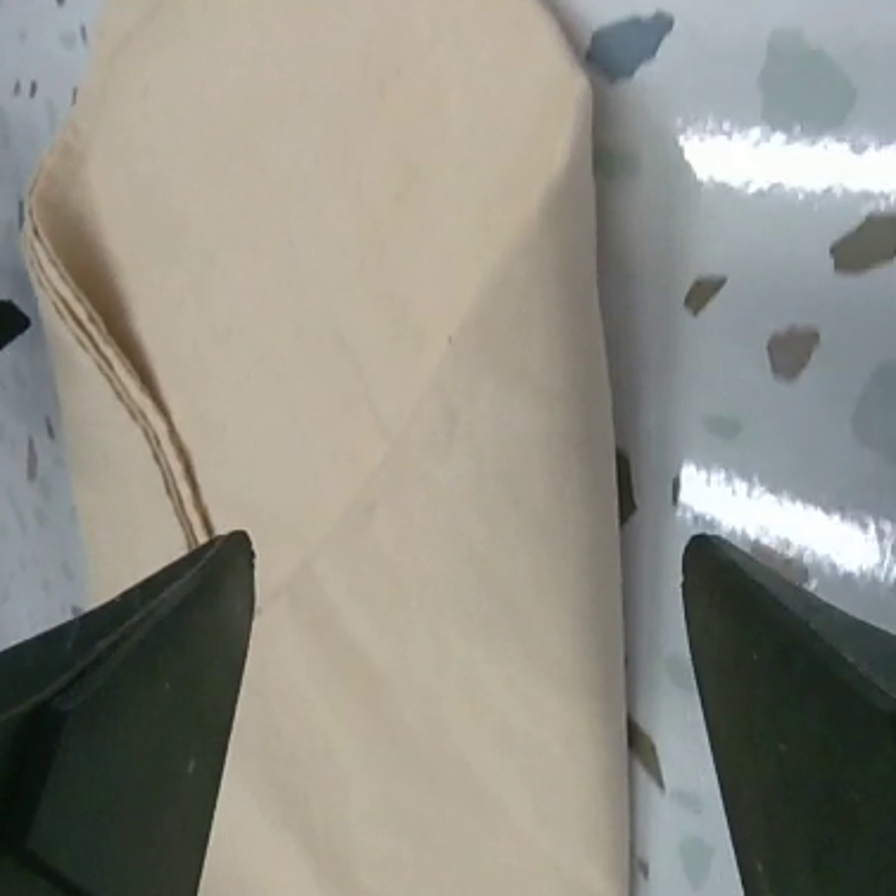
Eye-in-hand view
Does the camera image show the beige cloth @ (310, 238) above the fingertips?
Yes.
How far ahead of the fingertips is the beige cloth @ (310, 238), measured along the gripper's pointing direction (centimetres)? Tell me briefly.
About 12.0cm.
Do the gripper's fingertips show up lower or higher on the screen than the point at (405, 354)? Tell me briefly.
In the shot, the gripper's fingertips appear lower than the point at (405, 354).
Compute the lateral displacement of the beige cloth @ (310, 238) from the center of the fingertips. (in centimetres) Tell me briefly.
Just about 4.3cm to the left.
